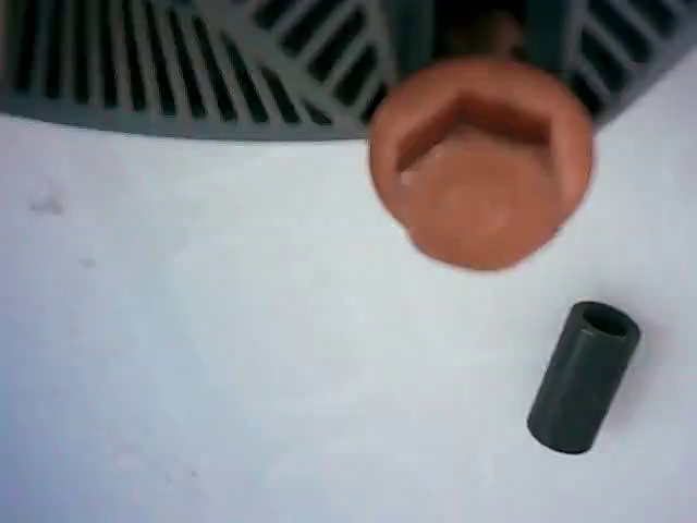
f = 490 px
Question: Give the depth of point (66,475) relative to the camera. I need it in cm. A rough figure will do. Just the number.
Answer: 19

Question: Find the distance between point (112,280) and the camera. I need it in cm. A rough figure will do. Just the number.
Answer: 22

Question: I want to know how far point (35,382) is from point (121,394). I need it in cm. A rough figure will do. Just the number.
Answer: 3

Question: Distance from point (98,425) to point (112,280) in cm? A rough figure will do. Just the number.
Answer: 6

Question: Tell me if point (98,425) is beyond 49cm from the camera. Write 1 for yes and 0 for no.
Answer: 0

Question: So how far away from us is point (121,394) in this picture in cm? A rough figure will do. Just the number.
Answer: 20

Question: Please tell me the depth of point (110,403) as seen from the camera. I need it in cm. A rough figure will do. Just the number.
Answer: 20

